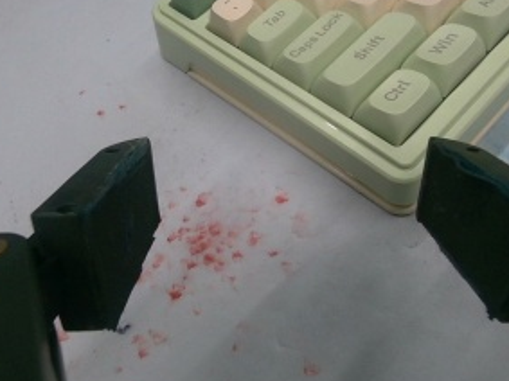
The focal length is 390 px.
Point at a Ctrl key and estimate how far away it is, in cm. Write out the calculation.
Pixel: (403, 99)
Edges: (373, 132), (427, 77)
Size in the image = √((427 − 373)² + (132 − 77)²) = 77 px
Actual size ≈ 2.3 cm
Distance from the camera = focal length × actual size / size in the image = 390 × 2.3 / 77 = 11.6 cm
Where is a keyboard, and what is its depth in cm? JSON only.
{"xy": [373, 62], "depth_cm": 12.6}
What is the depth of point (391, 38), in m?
0.129
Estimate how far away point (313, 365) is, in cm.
11.4
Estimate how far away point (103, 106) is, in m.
0.197
